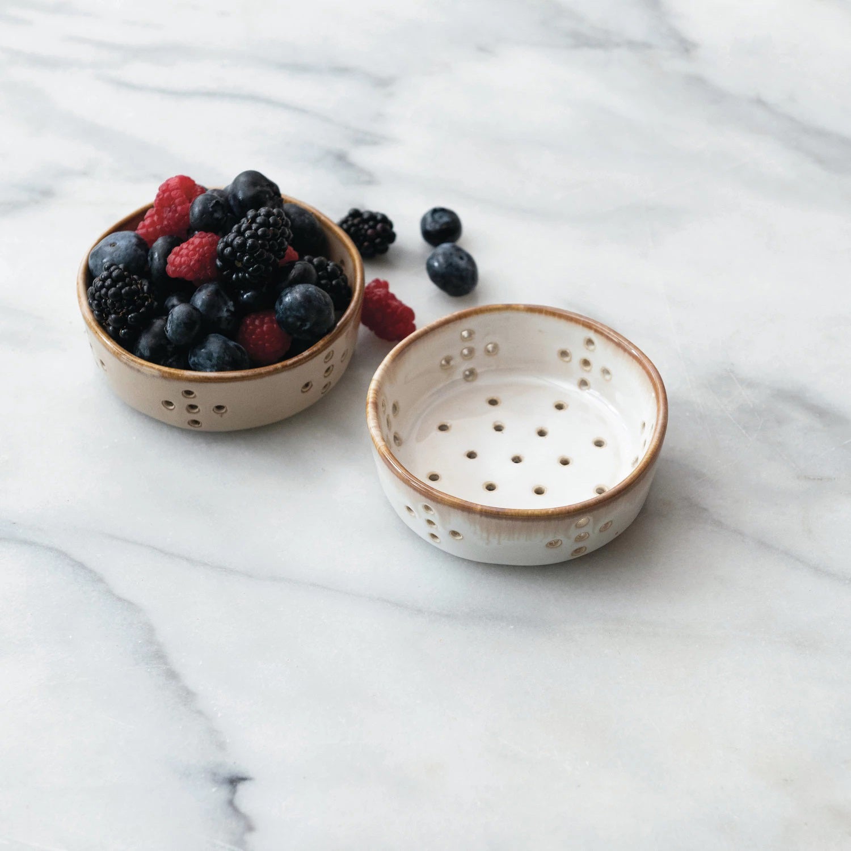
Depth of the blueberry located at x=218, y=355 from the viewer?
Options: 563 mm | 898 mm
563 mm
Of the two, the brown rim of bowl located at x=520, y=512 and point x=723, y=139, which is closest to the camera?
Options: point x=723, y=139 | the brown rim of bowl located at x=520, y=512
the brown rim of bowl located at x=520, y=512
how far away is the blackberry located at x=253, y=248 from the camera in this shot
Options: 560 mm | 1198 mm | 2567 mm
560 mm
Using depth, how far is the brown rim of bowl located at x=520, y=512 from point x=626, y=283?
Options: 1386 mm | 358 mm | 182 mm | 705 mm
182 mm
